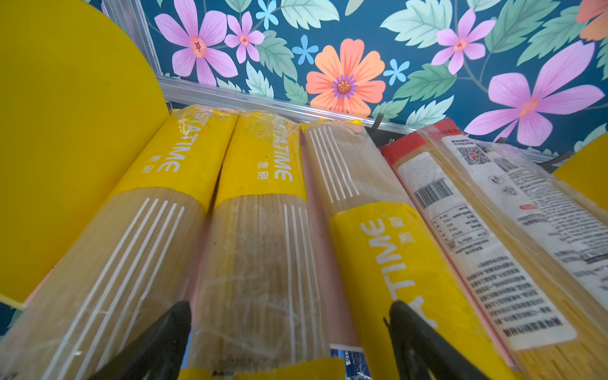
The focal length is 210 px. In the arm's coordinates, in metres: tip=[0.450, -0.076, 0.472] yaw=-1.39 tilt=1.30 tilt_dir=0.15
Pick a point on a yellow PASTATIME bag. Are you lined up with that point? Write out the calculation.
Yellow PASTATIME bag: pixel (264, 157)
Going straight down, the gripper lands at: (287, 324)
Gap right in the image ~ -0.022 m
Gap up in the image ~ 0.126 m
Image right, in the arm's axes = (cos(yaw), sin(yaw)) = (cos(-1.39), sin(-1.39)) = (0.180, -0.984)
Image up, in the arm's axes = (-sin(yaw), cos(yaw)) = (0.984, 0.180)
Move = gap right * image right + gap up * image up = -0.022 * (0.180, -0.984) + 0.126 * (0.984, 0.180) = (0.120, 0.044) m
New position = tip + move = (0.450, -0.076) + (0.120, 0.044) = (0.570, -0.032) m
Length of the move = sqrt(0.120**2 + 0.044**2) = 0.128 m
Lined up (within 0.02 m)? 0.128 >= 0.02, so no
